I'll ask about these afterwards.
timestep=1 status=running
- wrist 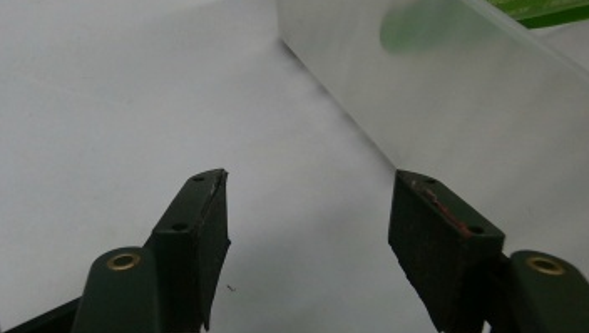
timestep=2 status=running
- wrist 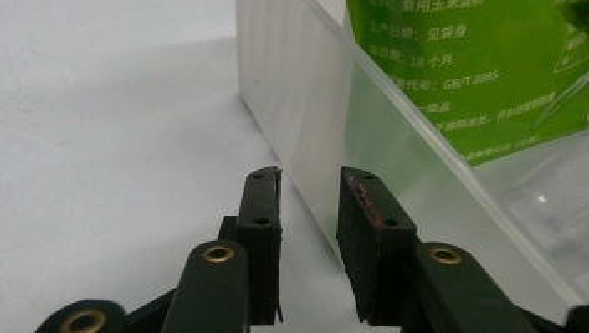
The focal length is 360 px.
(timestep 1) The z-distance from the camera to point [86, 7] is 0.244 metres.
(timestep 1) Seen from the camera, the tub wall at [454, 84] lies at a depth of 0.125 metres.
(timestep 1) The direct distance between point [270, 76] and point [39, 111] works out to 0.128 metres.
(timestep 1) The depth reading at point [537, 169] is 0.110 metres.
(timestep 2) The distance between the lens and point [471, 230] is 0.086 metres.
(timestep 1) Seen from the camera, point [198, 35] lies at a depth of 0.233 metres.
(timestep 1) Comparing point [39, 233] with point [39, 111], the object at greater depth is point [39, 111].
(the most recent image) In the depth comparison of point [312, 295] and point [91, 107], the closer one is point [312, 295].
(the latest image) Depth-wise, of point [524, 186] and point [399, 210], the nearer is point [399, 210].
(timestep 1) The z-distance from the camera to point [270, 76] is 0.216 metres.
